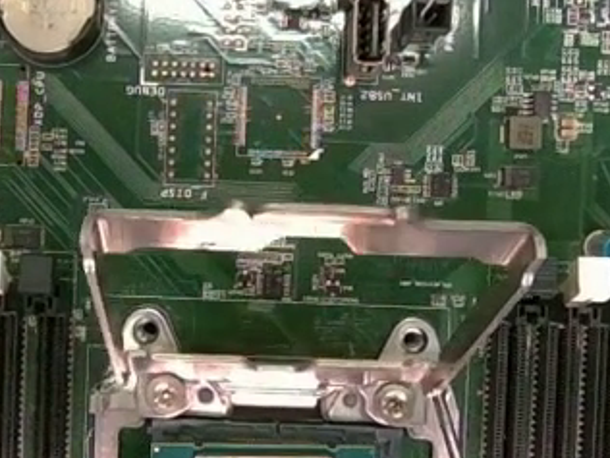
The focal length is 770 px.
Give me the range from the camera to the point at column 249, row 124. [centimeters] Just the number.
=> 16.3
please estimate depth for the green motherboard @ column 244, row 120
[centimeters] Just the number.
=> 16.3
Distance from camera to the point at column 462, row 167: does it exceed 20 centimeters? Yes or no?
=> No
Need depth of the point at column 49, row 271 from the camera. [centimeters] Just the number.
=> 14.0
